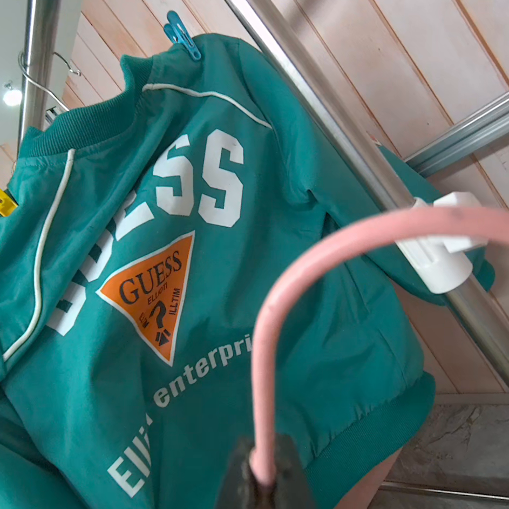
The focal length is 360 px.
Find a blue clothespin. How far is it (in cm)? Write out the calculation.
Position in the image: (175, 28)
Endpoints: (167, 16), (193, 60)
Apparent span = √((193 - 167)² + (60 - 16)²) = 51 px
True span ≈ 5.1 cm
Distance from the camera = focal length · true span / apparent span = 360 · 5.1 / 51 = 36.0 cm
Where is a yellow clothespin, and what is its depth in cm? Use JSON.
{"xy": [9, 206], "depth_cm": 26.9}
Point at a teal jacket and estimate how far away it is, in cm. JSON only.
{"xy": [189, 181], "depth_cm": 30.3}
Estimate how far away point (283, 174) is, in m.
0.352
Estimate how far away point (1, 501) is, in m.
0.232
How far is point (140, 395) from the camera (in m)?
0.272
